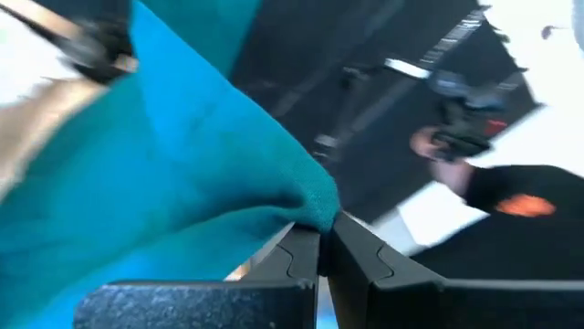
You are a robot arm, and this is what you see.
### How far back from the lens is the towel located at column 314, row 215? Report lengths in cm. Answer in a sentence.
The distance from the camera to the towel located at column 314, row 215 is 9.2 centimetres.

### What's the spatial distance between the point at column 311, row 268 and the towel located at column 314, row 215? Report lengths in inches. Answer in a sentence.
As the crow flies, the point at column 311, row 268 to the towel located at column 314, row 215 is 1.2 inches.

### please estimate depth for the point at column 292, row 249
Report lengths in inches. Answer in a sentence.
The camera sees the point at column 292, row 249 at a depth of 2.8 inches.

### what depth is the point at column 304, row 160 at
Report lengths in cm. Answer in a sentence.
The point at column 304, row 160 sits 11.0 centimetres from the camera.

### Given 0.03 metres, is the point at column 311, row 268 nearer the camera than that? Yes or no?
No.

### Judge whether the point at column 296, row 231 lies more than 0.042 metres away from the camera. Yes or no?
Yes.

